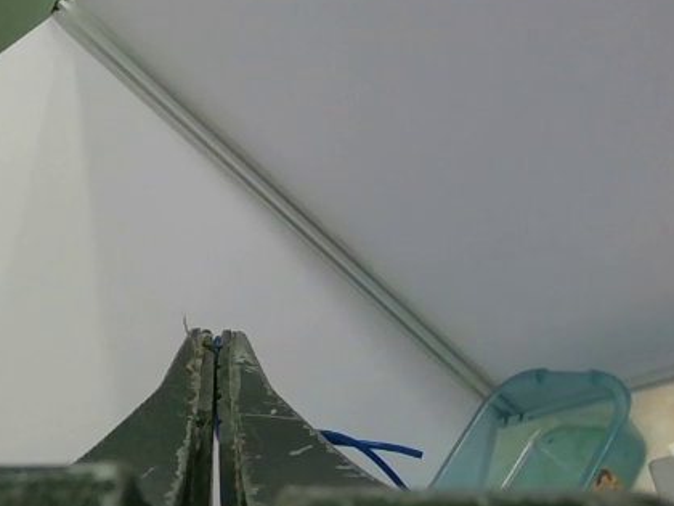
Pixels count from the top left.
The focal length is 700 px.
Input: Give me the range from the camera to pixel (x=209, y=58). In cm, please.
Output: 96.5 cm.
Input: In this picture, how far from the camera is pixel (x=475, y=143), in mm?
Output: About 911 mm.
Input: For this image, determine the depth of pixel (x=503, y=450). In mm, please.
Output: Somewhere near 1098 mm.
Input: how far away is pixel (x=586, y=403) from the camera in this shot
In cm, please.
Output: Depth: 100.9 cm.
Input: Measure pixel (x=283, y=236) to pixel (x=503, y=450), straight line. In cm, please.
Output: roughly 46.3 cm
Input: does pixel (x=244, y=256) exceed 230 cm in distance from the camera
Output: No
